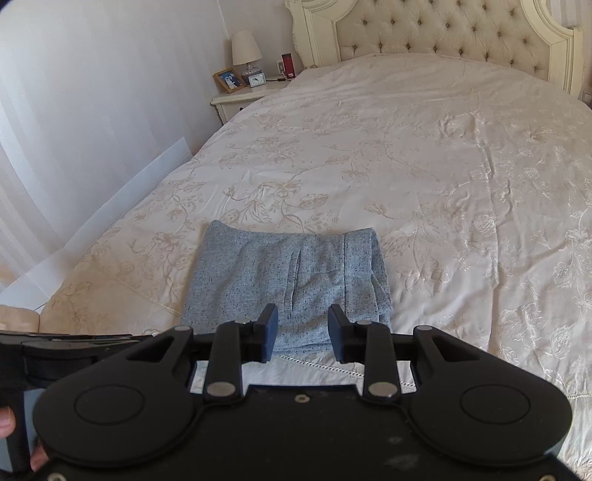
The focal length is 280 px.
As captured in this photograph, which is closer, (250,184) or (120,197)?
(250,184)

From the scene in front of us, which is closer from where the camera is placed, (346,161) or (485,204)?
(485,204)

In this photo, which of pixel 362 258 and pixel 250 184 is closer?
pixel 362 258

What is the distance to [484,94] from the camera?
2.906 feet

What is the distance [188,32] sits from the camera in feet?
4.379

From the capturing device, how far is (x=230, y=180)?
67.4cm

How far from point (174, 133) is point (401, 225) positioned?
63.19 inches

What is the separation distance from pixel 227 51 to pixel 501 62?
1.978 meters

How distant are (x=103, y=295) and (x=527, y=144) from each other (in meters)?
1.240

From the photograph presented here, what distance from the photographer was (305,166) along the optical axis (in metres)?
0.659

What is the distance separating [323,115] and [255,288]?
0.741m

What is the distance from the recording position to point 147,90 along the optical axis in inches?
48.52

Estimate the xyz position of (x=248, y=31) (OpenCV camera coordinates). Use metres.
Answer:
(-0.413, -1.633, 1.556)

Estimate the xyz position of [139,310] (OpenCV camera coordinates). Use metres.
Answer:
(-0.310, 0.114, 0.448)

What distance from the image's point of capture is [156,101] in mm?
1321

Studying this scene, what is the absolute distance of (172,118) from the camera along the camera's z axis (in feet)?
4.812

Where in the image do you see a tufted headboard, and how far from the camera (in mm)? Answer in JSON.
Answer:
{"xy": [444, 33], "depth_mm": 1105}

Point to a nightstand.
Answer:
(251,96)

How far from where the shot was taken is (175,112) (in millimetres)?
1478
